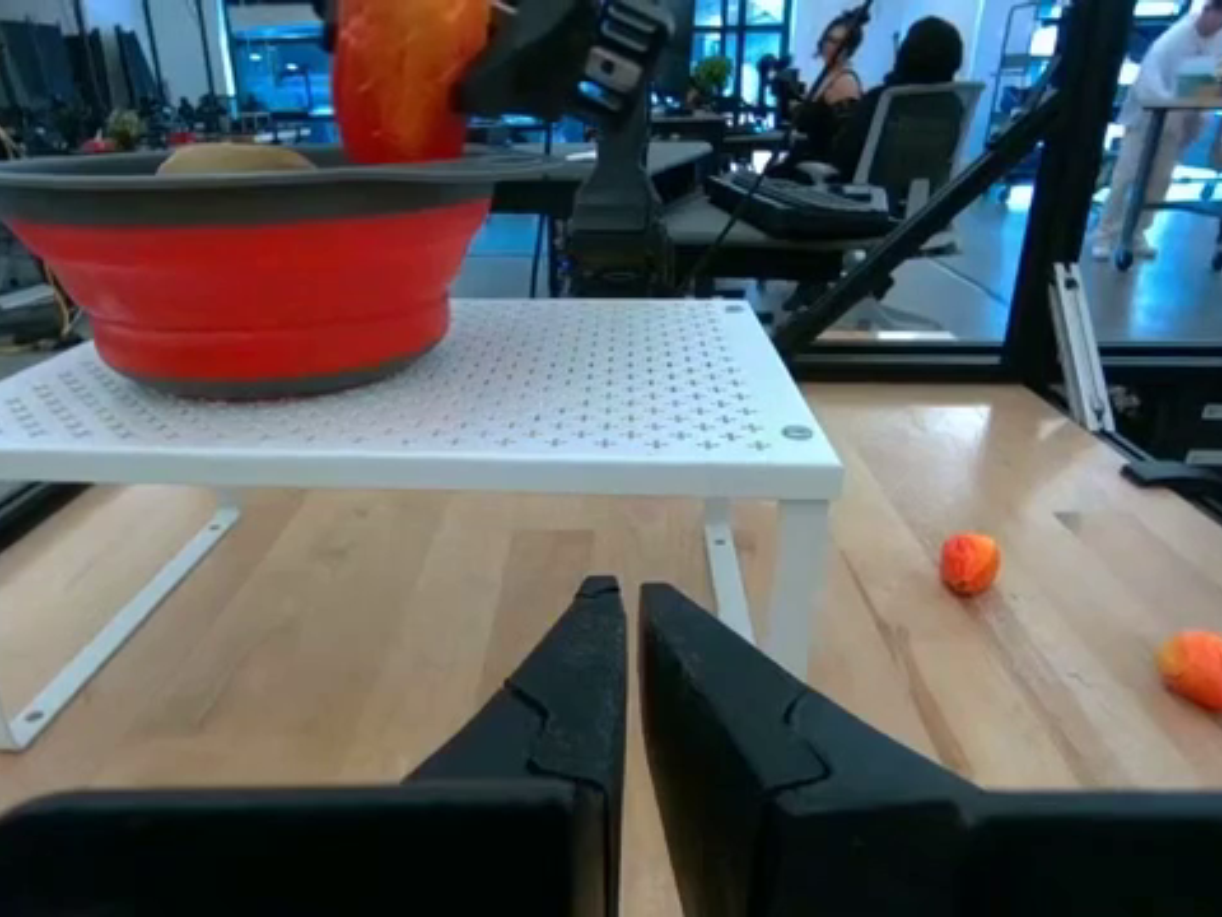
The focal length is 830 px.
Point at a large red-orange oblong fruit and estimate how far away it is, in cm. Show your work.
Position in the image: (408, 39)
Opposite edges: (334, 81), (456, 81)
Size in the image = 456 - 334 = 122 px
Real size ≈ 4.6 cm
Depth = focal length * real size / size in the image = 830 * 4.6 / 122 = 31.3 cm
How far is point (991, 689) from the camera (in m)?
0.355
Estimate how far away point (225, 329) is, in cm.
28.2
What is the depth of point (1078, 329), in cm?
66.5
